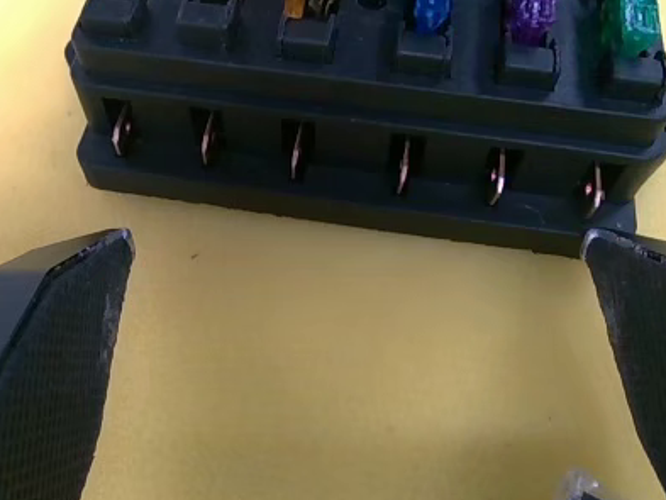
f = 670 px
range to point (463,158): 11 cm
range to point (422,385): 11 cm
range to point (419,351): 11 cm
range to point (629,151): 10 cm
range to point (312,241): 12 cm
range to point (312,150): 11 cm
